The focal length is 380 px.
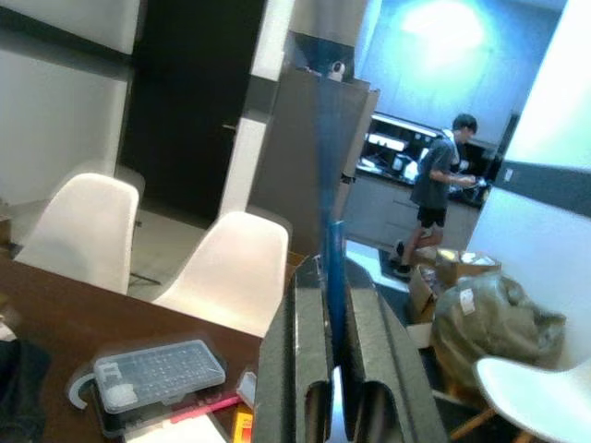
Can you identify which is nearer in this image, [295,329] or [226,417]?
[295,329]

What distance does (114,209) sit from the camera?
1.107 metres

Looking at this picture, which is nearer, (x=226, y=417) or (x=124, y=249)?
(x=226, y=417)

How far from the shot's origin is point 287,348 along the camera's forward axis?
7.4 cm

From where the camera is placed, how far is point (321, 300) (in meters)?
0.083

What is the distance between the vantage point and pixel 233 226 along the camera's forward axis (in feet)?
4.308

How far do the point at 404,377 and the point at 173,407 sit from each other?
50.3 centimetres

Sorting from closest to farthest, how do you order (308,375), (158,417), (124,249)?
(308,375) → (158,417) → (124,249)

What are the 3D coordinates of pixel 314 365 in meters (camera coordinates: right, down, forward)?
(0.004, 0.028, 0.070)

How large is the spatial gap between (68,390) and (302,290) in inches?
22.23

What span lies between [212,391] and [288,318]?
537mm

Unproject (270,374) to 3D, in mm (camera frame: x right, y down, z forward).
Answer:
(-4, 29, 70)

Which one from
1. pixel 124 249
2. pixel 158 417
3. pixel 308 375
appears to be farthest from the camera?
pixel 124 249

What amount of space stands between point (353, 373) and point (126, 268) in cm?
111.6

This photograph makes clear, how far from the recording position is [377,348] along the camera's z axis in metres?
0.073

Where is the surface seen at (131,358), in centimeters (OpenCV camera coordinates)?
(-23.0, 20.2, 53.0)

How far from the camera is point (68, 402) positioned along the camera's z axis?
491 mm

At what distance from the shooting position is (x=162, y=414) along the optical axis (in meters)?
0.474

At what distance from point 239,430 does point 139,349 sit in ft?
0.745

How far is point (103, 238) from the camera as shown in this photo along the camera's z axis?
1.083m

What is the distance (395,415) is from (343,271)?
33mm

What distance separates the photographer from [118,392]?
18.61 inches

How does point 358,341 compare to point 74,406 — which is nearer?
point 358,341
